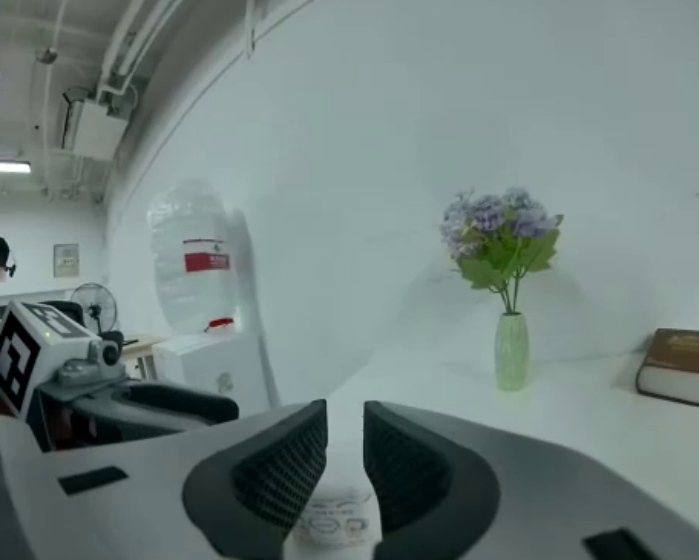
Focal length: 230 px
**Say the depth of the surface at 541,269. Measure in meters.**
Its depth is about 0.281 meters.

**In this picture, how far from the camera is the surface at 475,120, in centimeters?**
Approximately 43.7 centimeters.

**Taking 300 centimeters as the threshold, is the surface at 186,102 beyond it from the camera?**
No

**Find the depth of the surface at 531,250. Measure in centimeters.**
Roughly 27.2 centimeters.

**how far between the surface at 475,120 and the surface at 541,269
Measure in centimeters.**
38.0 centimeters

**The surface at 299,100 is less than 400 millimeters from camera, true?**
No

